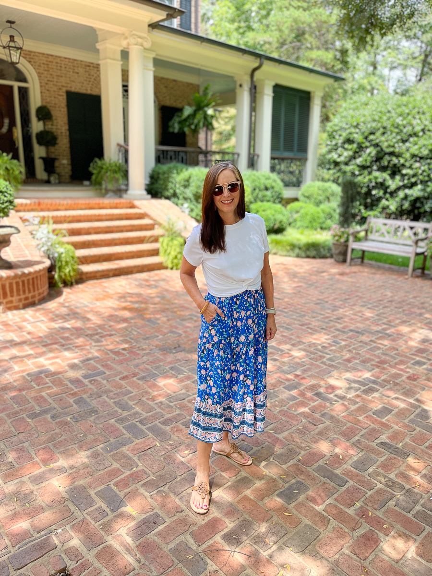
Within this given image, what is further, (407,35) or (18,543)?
(407,35)

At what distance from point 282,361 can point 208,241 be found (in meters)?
2.27

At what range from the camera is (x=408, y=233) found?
26.9 ft

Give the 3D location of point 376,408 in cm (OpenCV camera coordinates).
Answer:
(124, 93, 332)

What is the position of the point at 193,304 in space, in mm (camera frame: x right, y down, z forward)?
(-296, 219, 5691)

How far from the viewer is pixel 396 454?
2.77 metres

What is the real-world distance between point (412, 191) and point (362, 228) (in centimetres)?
258

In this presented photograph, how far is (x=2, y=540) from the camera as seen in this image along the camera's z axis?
2061 millimetres

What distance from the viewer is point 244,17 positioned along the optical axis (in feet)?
71.8

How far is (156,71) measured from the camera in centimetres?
1241

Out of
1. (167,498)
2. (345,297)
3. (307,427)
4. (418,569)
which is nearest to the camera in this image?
(418,569)

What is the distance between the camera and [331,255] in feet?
31.1

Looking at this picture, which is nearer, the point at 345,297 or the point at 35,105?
the point at 345,297

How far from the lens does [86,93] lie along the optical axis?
1140 cm

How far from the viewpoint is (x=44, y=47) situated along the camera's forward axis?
10.2m

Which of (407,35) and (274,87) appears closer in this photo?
(407,35)

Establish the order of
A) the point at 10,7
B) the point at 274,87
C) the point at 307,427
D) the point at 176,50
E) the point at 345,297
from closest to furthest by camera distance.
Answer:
the point at 307,427
the point at 345,297
the point at 10,7
the point at 176,50
the point at 274,87

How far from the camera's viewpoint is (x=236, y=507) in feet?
7.55

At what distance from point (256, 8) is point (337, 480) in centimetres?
2411

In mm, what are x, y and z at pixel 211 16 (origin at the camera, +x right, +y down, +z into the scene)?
(-245, -16313, 25781)

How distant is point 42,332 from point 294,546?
3.48 m

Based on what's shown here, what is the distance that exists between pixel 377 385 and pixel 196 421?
2.03m

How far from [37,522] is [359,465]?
6.10 feet
